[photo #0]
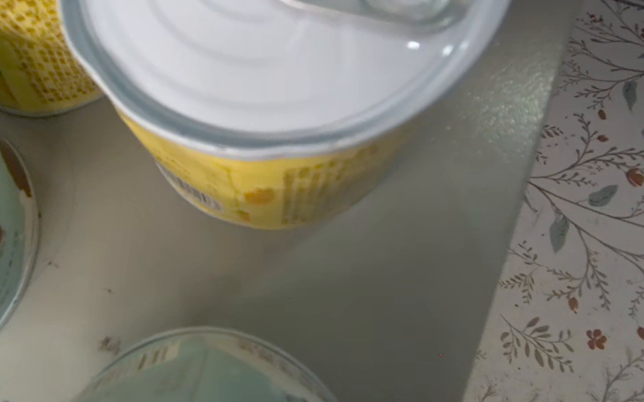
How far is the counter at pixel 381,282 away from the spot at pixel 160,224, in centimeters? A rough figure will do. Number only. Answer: 6
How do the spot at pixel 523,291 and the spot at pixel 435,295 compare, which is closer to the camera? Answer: spot at pixel 435,295
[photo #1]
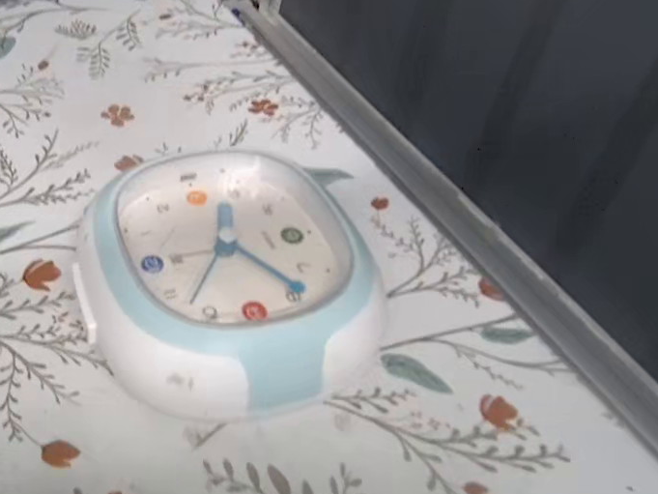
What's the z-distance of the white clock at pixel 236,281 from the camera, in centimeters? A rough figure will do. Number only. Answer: 22
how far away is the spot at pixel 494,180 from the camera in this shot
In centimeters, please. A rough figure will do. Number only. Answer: 38
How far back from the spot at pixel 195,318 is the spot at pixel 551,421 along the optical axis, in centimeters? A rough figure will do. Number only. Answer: 4
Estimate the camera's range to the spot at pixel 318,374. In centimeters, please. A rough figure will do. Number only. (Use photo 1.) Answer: 21
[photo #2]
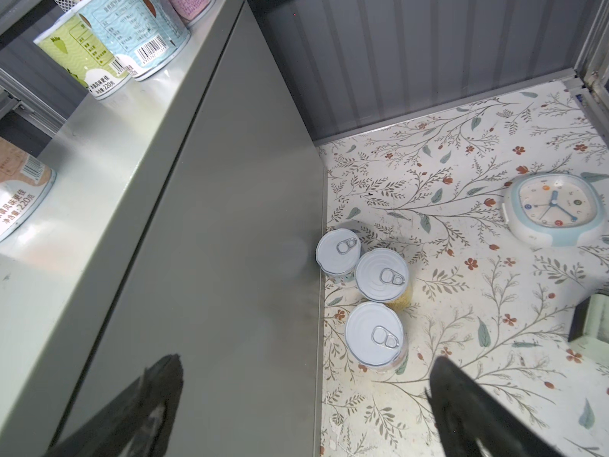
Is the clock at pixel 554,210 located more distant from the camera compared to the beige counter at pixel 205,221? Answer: Yes
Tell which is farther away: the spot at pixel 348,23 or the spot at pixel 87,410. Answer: spot at pixel 348,23
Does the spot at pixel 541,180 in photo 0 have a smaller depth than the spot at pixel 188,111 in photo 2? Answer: No
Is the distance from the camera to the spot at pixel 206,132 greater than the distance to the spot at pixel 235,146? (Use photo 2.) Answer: No
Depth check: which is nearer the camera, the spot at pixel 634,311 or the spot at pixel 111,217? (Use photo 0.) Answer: spot at pixel 111,217
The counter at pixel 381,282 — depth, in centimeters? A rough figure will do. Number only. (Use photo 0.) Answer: 13
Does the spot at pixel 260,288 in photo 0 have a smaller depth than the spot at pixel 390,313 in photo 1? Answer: Yes
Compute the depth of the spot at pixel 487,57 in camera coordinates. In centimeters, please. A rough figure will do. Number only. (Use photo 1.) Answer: 37
